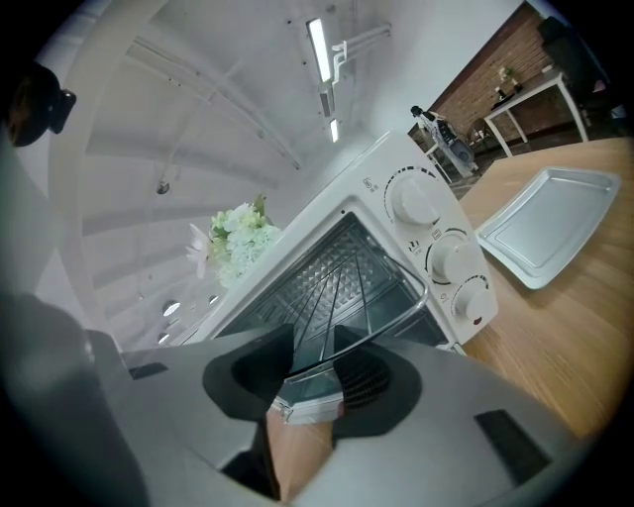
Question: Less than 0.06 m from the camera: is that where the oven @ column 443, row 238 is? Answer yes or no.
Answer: No.

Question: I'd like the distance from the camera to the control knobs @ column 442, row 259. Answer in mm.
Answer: 105 mm.

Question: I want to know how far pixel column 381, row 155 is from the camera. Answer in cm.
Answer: 10.0 cm.

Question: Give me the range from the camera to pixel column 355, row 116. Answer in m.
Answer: 3.730 m.

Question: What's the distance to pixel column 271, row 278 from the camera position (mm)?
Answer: 147 mm.

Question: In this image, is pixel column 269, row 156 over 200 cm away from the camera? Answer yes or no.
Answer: Yes.

